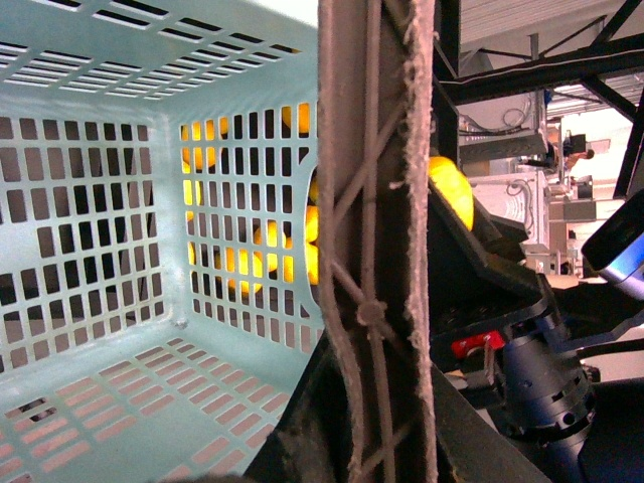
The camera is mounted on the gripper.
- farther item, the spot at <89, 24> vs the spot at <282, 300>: The spot at <282, 300>.
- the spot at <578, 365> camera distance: 19.8cm.
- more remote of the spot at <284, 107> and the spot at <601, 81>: The spot at <601, 81>.
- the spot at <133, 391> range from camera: 30.1cm.
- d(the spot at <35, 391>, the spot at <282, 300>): 18.9cm.
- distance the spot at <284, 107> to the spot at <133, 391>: 23.7cm.
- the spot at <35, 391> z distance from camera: 28.8cm.
